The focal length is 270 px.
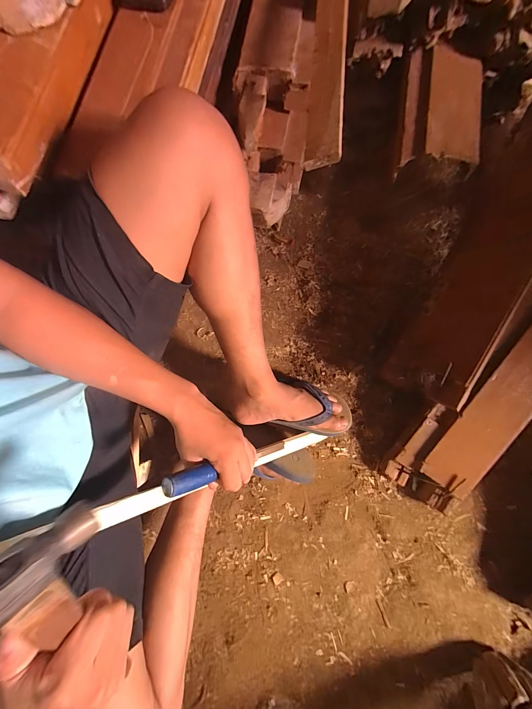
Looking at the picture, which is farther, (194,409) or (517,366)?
(517,366)

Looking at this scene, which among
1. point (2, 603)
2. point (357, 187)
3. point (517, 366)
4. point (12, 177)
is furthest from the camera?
point (357, 187)

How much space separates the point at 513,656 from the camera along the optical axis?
48.4 cm

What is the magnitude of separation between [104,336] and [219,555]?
49.1cm

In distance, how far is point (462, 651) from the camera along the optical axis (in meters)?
0.48

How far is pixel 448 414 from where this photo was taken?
0.50 meters

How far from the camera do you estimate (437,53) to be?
53.1 cm

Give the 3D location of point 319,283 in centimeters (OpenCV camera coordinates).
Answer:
(12.6, -16.9, 64.3)

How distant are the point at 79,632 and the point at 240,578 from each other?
0.41m

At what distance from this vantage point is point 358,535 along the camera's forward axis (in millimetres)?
530

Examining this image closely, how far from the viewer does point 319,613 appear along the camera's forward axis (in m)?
0.51

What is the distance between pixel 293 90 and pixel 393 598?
0.93 metres

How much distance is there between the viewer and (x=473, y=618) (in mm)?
498

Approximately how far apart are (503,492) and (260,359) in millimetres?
568

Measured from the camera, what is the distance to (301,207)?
0.69 meters

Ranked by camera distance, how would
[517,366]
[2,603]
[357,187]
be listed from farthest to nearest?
[357,187]
[517,366]
[2,603]

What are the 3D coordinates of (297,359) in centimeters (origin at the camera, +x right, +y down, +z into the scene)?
(7.2, 1.2, 61.8)

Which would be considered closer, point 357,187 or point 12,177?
point 12,177

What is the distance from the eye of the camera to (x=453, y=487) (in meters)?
0.50

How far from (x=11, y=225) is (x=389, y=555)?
2.767ft

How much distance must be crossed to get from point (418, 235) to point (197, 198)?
616 mm

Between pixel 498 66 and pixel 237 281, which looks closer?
pixel 237 281

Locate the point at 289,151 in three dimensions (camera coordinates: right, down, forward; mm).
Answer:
(43, -370, 492)
